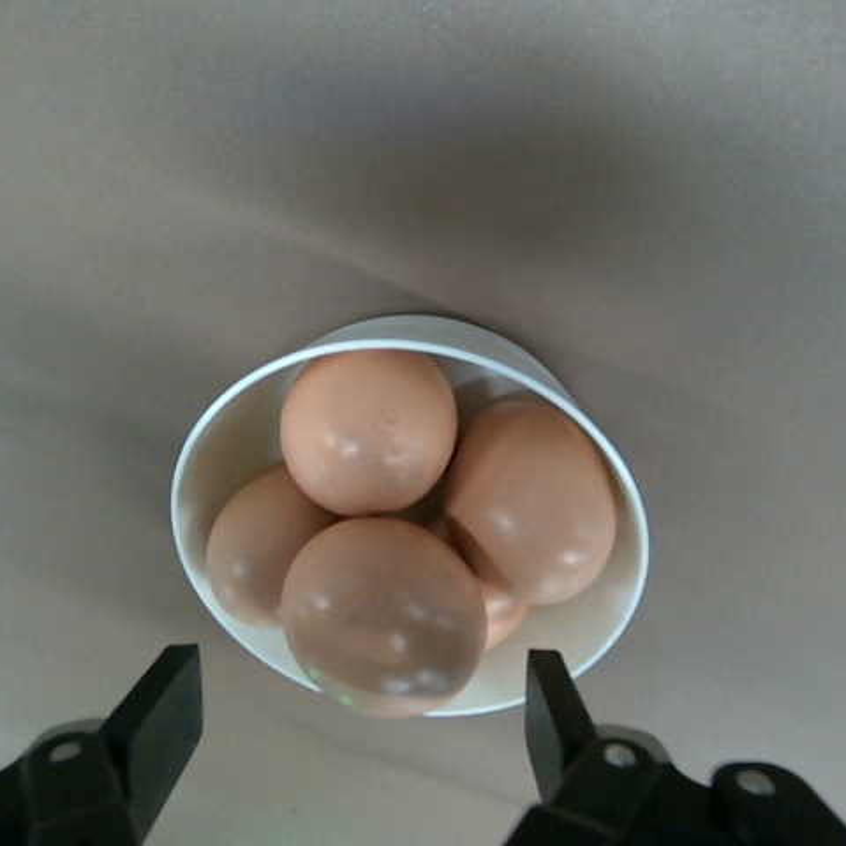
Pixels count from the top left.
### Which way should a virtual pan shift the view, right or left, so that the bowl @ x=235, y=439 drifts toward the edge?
right

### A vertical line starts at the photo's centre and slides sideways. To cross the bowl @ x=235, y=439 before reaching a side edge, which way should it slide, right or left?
left

